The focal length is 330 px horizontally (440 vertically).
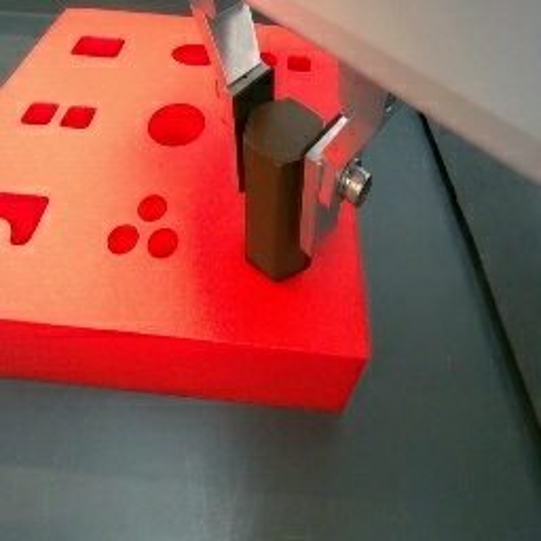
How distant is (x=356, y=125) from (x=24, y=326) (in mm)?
147

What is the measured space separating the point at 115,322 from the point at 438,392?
0.566ft

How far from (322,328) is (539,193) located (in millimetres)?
171

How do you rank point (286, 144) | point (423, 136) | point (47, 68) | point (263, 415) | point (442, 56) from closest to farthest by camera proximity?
1. point (442, 56)
2. point (286, 144)
3. point (263, 415)
4. point (47, 68)
5. point (423, 136)

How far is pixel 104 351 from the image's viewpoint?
151 mm

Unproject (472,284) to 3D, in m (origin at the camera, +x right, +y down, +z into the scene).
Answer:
(0.142, 0.007, 0.224)

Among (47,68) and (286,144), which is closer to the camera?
(286,144)

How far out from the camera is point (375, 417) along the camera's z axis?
6.97 inches

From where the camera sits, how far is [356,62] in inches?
2.86

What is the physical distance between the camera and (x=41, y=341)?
0.15 m

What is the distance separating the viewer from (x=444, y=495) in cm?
16.0

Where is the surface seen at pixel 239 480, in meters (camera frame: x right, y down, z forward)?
(-0.012, 0.076, 0.159)

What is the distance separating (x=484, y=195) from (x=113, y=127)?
25.5 cm

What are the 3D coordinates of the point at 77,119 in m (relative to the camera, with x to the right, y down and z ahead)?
(-0.122, -0.074, 0.214)

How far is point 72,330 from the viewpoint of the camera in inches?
5.54

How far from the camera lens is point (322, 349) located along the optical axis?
14.0 centimetres

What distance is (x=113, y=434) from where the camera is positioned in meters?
0.17

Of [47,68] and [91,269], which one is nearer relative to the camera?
[91,269]

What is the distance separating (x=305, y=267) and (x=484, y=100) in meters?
0.10

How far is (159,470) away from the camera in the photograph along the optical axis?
0.16m

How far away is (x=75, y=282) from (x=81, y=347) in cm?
2.3

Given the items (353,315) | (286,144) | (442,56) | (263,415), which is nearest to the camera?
(442,56)

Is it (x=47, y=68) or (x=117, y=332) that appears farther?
(x=47, y=68)
